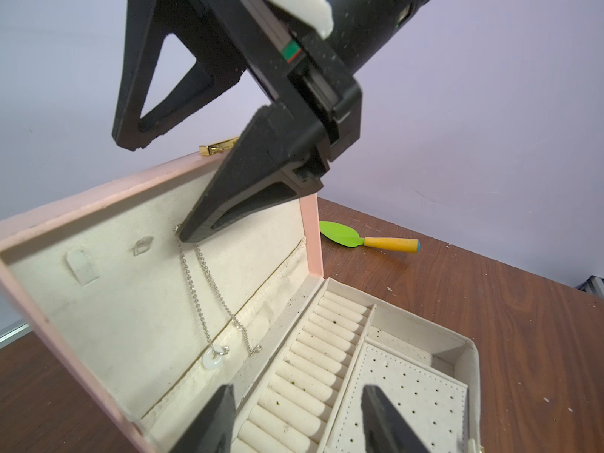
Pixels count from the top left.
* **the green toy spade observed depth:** 53.4 cm
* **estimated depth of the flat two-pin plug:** not found
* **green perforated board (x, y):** can't see any green perforated board
